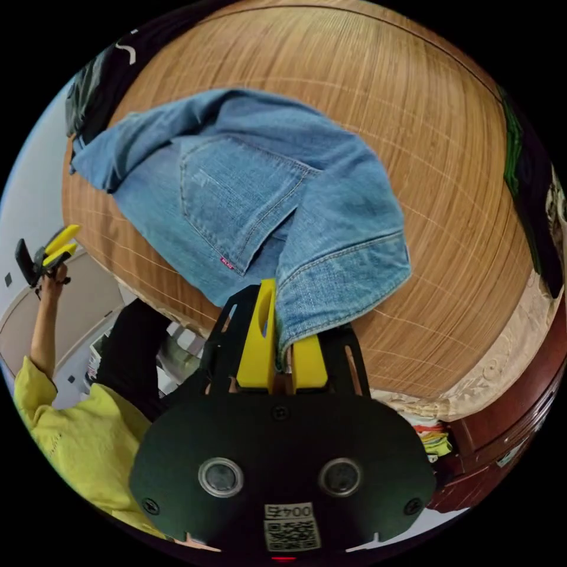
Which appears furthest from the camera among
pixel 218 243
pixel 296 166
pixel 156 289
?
pixel 156 289

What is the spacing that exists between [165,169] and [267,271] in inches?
7.69

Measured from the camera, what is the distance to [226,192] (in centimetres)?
14.9

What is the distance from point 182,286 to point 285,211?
212 millimetres

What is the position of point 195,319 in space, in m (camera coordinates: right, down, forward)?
(-0.165, 0.056, 0.274)

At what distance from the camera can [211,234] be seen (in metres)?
0.177

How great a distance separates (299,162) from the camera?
0.122 meters

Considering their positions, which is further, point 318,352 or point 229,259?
point 229,259

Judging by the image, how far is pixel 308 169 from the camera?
0.402 ft

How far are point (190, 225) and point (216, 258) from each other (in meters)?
0.055

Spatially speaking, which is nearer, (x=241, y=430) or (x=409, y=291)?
(x=241, y=430)

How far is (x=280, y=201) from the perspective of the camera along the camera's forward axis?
142mm

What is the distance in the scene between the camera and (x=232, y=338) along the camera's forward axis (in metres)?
0.078

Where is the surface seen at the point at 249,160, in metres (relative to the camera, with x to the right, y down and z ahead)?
(-0.035, -0.124, 0.130)

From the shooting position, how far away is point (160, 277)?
251 mm

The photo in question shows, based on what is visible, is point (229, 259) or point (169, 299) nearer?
point (229, 259)

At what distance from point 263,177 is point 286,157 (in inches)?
1.13

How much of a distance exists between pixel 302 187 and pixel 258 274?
4.00 inches

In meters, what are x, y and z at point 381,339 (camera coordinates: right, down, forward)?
(0.131, 0.069, 0.196)

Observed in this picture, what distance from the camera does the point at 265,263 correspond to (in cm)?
17.6

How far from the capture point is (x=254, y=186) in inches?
5.59

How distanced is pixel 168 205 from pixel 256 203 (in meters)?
0.131

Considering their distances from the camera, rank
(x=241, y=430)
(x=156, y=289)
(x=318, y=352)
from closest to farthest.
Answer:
(x=241, y=430), (x=318, y=352), (x=156, y=289)
